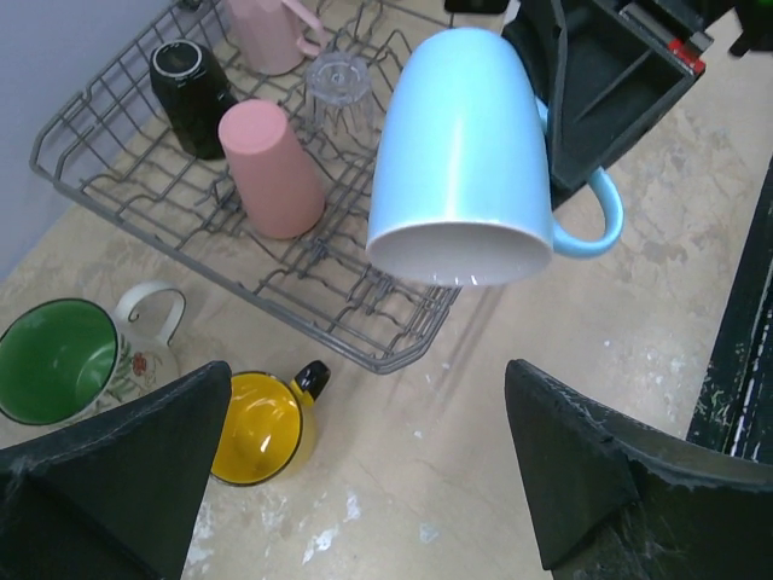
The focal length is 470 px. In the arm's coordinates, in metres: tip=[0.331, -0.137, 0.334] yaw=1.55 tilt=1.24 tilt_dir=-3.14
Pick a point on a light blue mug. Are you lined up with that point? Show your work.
Light blue mug: at (460, 204)
Going straight down, the gripper lands at: (398, 455)
Error right in the image ≈ 0.034 m
Error up in the image ≈ 0.066 m
Image right, in the arm's axes = (cos(yaw), sin(yaw)) = (cos(1.55), sin(1.55)) = (0.021, 1.000)
Image up, in the arm's axes = (-sin(yaw), cos(yaw)) = (-1.000, 0.021)
Move = error right × image right + error up × image up = 0.034 × (0.021, 1.000) + 0.066 × (-1.000, 0.021) = (-0.065, 0.035) m
Target = tip + move = (0.331, -0.137) + (-0.065, 0.035) = (0.266, -0.102) m
Distance to move = √((-0.065)² + 0.035²) = 0.074 m
Lined up (within 0.02 m)? 0.074 ≥ 0.02, so no
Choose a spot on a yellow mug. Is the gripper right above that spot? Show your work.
Yellow mug: at (269, 429)
Going straight down, the gripper lands at: (398, 455)
Error right in the image ≈ -0.123 m
Error up in the image ≈ 0.023 m
Image right, in the arm's axes = (cos(yaw), sin(yaw)) = (cos(1.55), sin(1.55)) = (0.021, 1.000)
Image up, in the arm's axes = (-sin(yaw), cos(yaw)) = (-1.000, 0.021)
Move = error right × image right + error up × image up = -0.123 × (0.021, 1.000) + 0.023 × (-1.000, 0.021) = (-0.026, -0.123) m
Target = tip + move = (0.331, -0.137) + (-0.026, -0.123) = (0.305, -0.260) m
Distance to move = √((-0.026)² + (-0.123)²) = 0.126 m
Lined up (within 0.02 m)? 0.126 ≥ 0.02, so no
